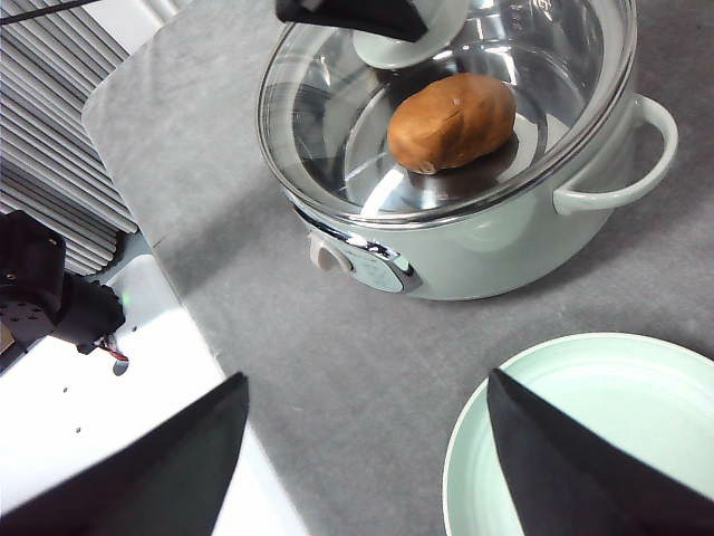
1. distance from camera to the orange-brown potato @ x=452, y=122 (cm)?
34.3
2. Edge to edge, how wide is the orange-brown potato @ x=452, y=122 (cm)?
6.3
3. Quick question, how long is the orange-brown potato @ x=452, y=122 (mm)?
93
